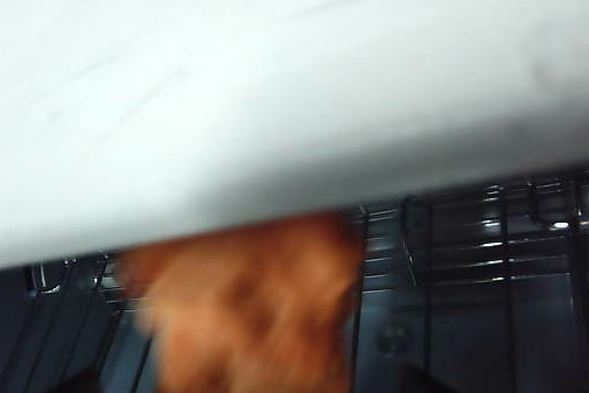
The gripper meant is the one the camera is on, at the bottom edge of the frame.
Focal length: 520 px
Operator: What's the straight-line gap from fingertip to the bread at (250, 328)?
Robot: Approximately 3.3 cm.
